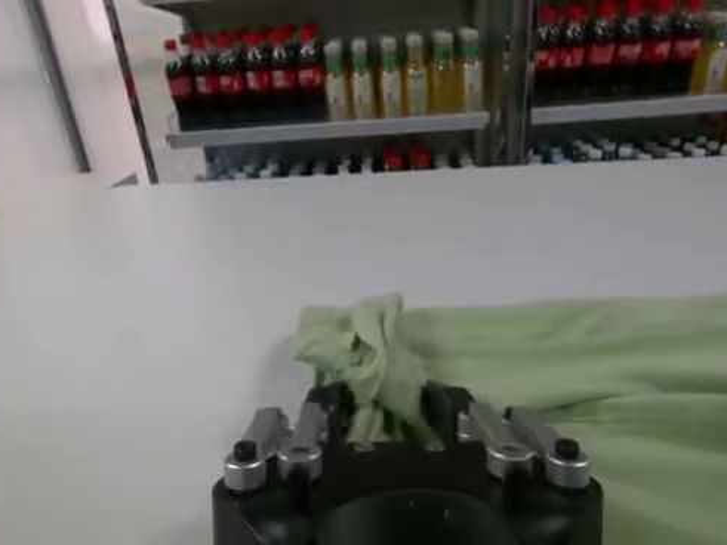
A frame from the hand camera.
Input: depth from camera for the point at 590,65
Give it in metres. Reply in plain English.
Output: Seen from the camera, the point at 590,65 lies at a depth of 1.266 metres.
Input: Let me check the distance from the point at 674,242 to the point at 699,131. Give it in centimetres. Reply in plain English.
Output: The segment joining the point at 674,242 and the point at 699,131 has a length of 141.8 centimetres.
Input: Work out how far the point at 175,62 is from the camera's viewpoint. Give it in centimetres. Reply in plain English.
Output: The point at 175,62 is at a depth of 129.4 centimetres.
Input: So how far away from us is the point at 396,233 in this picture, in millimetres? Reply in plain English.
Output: The distance from the camera to the point at 396,233 is 427 millimetres.
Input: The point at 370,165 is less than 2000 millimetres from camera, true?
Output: yes
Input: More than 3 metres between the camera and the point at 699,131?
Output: no
